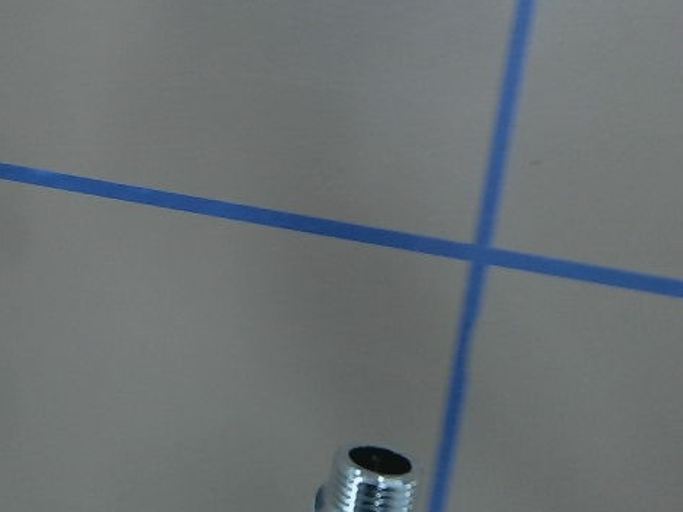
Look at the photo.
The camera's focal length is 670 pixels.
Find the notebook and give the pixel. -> This photo doesn't show any notebook.
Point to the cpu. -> I can't spot any cpu.
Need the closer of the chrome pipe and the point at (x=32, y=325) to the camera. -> The chrome pipe is in front.
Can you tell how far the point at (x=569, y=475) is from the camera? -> Roughly 15.7 in.
